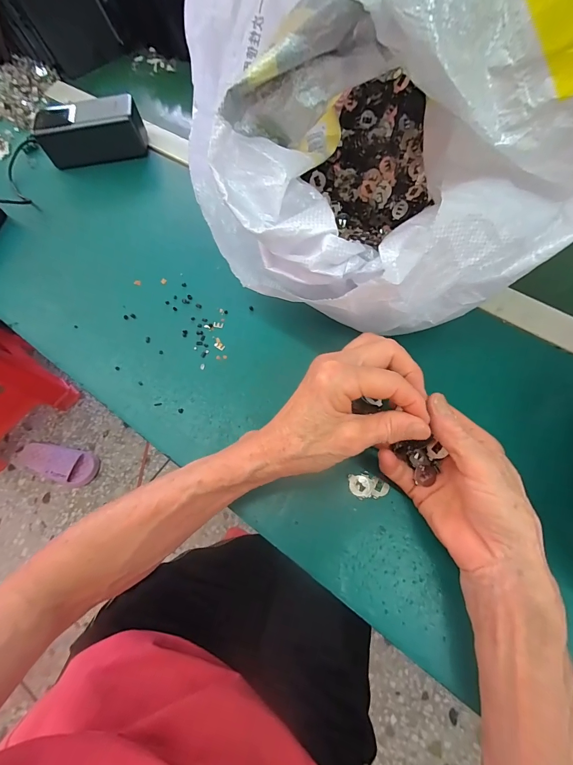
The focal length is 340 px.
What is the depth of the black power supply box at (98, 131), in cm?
44.7
